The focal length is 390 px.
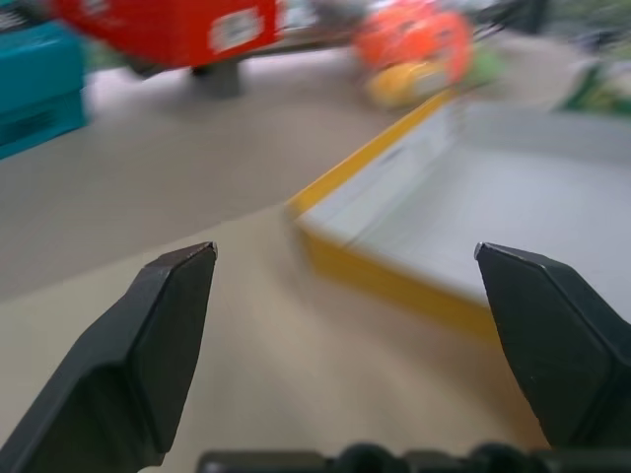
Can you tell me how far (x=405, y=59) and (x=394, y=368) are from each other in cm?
30.2

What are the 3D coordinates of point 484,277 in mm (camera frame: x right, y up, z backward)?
(42, -10, -96)

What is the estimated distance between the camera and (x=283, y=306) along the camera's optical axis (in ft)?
0.582

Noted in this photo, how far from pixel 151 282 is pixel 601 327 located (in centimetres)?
7.9

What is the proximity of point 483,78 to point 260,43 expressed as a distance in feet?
0.754

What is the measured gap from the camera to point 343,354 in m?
0.161

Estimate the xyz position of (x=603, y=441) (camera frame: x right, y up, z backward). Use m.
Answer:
(0.047, -0.033, -0.062)

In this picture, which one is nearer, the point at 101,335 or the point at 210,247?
the point at 101,335

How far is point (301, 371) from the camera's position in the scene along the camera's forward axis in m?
0.155

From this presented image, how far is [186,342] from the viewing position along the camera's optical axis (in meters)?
0.080

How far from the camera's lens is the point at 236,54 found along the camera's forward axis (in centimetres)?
32.4

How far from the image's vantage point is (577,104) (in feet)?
1.172

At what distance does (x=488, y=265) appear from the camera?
0.095 metres

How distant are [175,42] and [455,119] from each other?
0.219 metres

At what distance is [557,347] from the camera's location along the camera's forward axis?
0.071 m

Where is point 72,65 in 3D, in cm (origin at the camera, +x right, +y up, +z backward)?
(-18.0, 12.8, -28.2)

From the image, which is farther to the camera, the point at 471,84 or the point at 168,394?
the point at 471,84

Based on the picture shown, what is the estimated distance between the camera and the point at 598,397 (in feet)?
0.203

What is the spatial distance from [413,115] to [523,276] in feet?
0.663

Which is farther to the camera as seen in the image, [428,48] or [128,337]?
[428,48]

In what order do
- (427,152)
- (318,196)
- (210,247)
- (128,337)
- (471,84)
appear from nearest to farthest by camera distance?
(128,337), (210,247), (318,196), (427,152), (471,84)

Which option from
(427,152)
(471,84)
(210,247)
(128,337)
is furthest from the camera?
(471,84)

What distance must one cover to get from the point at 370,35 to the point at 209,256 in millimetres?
359
